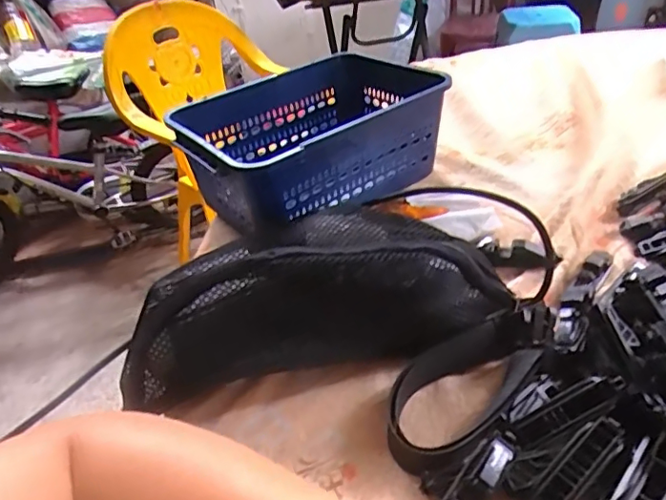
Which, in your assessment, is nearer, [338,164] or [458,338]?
[458,338]

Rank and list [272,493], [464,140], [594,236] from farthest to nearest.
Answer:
[464,140] → [594,236] → [272,493]

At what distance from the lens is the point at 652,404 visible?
0.291 metres

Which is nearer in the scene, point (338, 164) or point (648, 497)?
point (648, 497)

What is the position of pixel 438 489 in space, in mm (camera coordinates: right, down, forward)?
(57, 129, 287)

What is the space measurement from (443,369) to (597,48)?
0.722m

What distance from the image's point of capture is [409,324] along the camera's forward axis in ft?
1.193

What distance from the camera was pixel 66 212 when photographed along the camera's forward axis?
183.7 centimetres

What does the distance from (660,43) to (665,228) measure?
1.799 feet

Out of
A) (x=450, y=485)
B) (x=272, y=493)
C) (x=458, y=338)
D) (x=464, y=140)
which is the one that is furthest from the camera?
(x=464, y=140)

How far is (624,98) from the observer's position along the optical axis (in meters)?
0.687

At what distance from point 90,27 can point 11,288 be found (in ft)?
4.015

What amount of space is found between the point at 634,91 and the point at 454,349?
55.3 centimetres

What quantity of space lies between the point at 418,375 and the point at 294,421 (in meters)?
0.086

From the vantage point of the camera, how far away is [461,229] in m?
0.458

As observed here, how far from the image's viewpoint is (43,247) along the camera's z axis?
71.73 inches

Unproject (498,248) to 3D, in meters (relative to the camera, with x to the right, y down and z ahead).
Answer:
(0.139, -0.001, 0.446)

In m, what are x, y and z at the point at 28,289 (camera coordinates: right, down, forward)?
(-1.031, 0.134, 1.794)

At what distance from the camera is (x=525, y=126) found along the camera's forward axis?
654 mm

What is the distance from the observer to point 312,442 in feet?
1.075

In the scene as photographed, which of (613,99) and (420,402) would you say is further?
(613,99)

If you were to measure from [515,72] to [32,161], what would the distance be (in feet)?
4.558

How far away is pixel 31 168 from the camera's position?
1.607 metres
